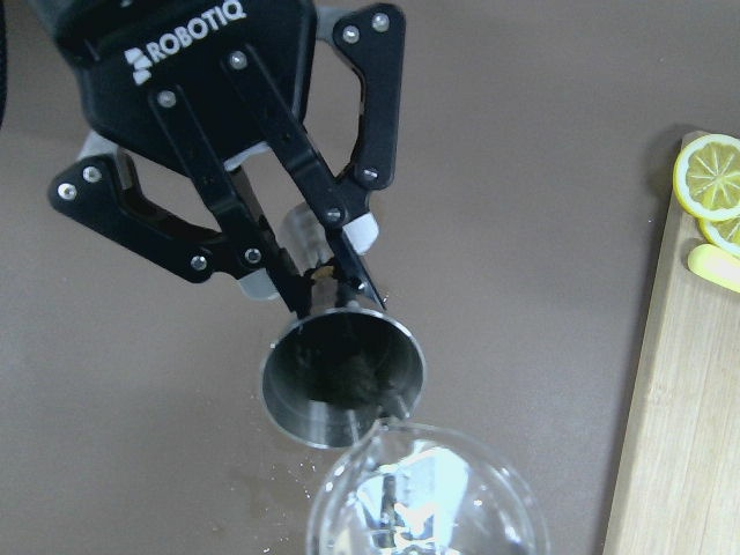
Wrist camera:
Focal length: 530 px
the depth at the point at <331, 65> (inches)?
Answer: 14.5
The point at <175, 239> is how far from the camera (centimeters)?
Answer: 16.8
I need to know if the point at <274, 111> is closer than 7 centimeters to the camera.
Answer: No.
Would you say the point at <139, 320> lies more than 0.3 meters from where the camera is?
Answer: Yes.
